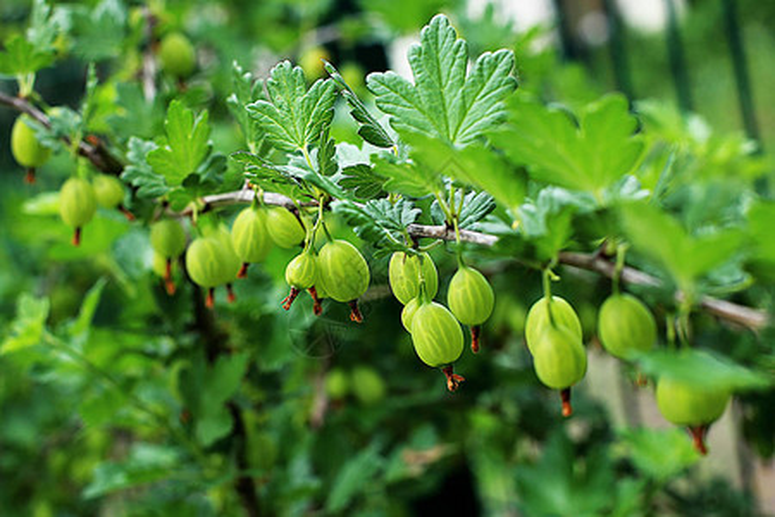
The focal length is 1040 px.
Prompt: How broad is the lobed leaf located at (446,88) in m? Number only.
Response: 0.038

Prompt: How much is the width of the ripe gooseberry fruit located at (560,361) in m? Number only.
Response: 0.014

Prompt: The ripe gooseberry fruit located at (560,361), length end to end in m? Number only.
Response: 0.026

